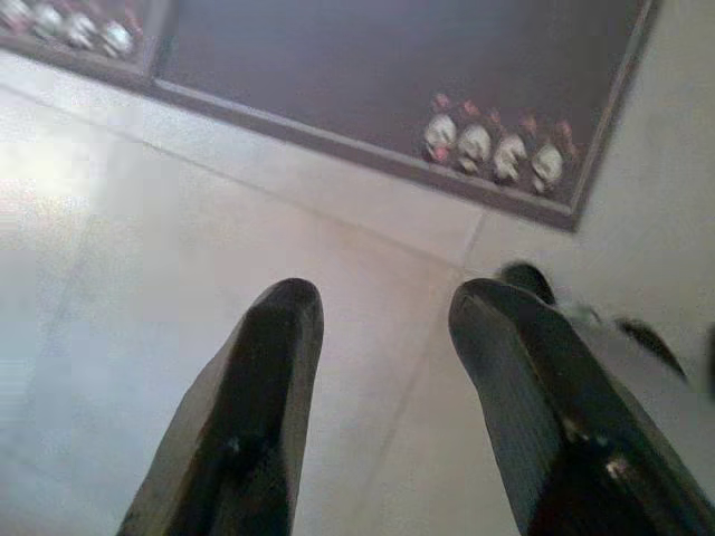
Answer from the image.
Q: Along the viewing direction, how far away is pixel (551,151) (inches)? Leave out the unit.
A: 23.9
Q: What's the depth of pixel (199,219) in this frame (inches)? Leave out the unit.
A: 27.2
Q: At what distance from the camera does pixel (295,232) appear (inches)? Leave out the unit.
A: 26.1
